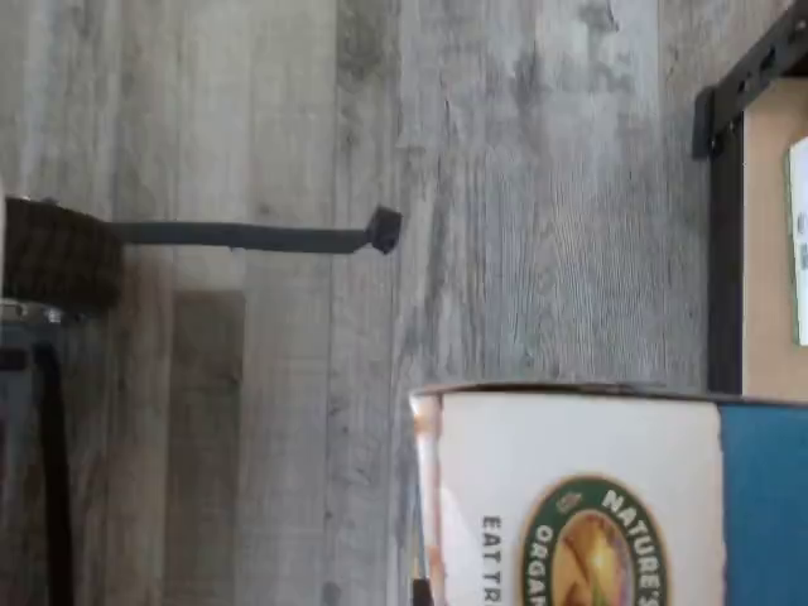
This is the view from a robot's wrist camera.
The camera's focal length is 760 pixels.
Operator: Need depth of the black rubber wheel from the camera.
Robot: Somewhere near 46.2 centimetres.
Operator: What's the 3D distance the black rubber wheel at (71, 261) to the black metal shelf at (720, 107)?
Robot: Somewhere around 43.2 centimetres.
